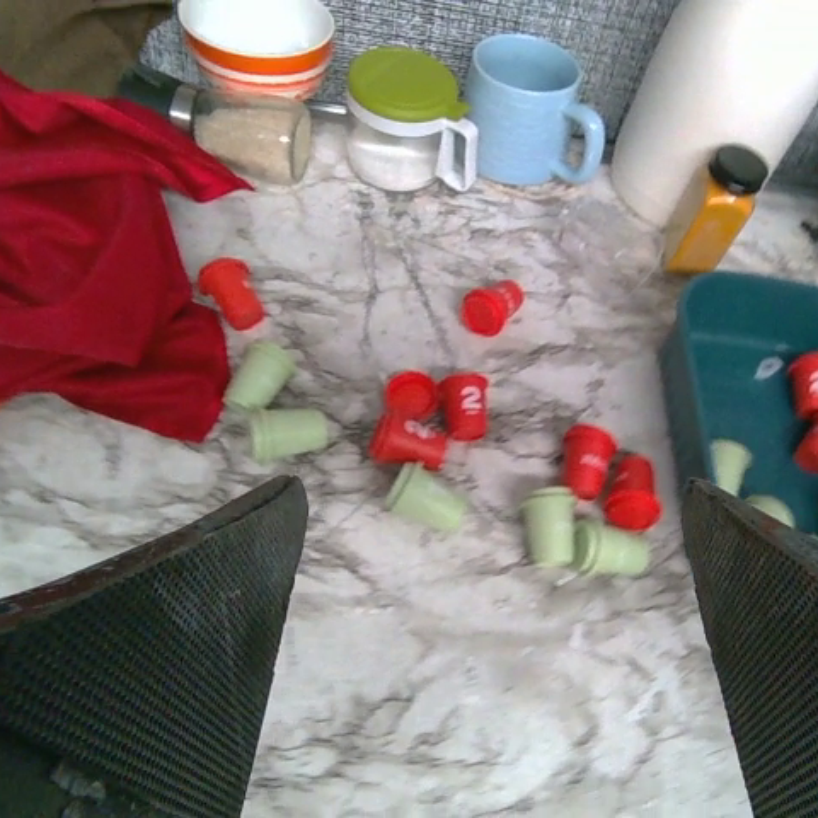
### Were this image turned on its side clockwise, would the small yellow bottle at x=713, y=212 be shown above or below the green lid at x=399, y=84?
Below.

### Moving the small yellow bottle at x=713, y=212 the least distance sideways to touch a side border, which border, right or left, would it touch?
Right.

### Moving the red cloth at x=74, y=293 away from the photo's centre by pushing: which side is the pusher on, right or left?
Right.

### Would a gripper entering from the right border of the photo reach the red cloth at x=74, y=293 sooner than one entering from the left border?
No.

